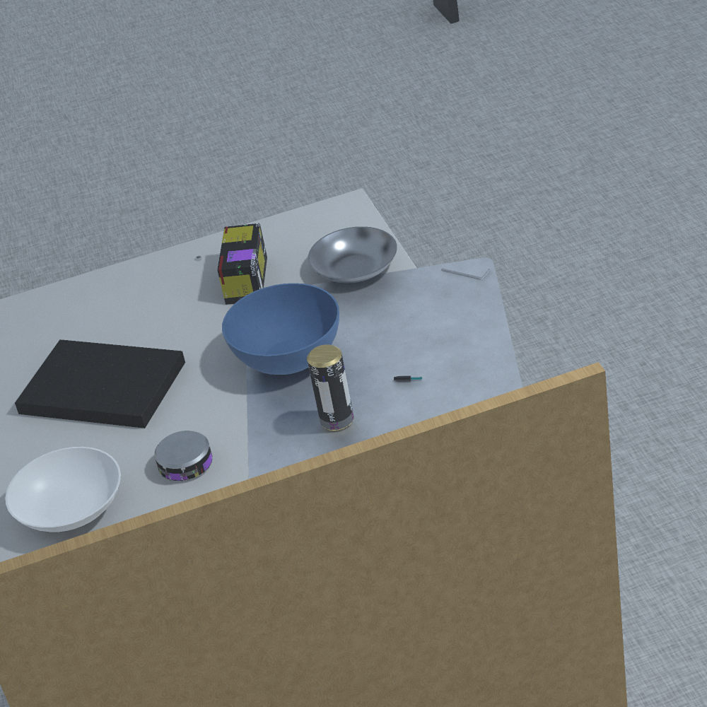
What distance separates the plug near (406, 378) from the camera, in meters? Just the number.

2.59

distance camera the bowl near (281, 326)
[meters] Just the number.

2.73

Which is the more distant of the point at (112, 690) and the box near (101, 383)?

box near (101, 383)

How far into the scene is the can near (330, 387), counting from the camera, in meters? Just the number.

2.47

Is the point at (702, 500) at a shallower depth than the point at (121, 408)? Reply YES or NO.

NO.

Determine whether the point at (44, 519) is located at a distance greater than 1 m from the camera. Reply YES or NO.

YES.

